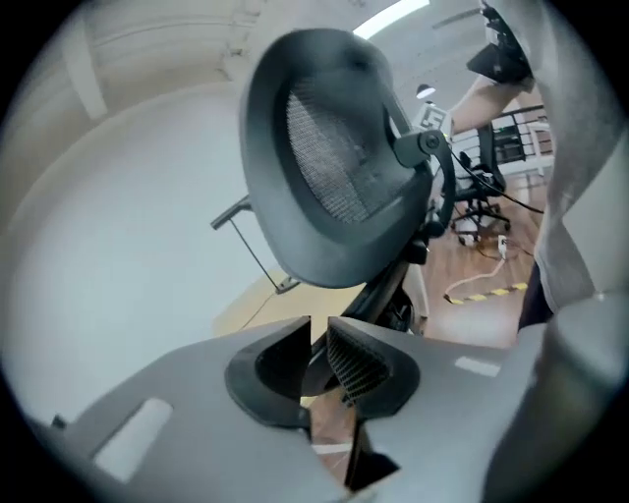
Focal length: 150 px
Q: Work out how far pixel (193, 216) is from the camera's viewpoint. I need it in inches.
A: 35.1 inches
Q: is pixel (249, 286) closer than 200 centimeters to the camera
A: yes
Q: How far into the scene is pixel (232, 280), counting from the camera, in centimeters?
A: 104.2 centimeters
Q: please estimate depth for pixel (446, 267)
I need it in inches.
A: 42.1 inches
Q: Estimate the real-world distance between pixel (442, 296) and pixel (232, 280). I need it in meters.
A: 1.631 meters
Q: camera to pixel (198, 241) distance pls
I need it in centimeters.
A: 91.1 centimeters
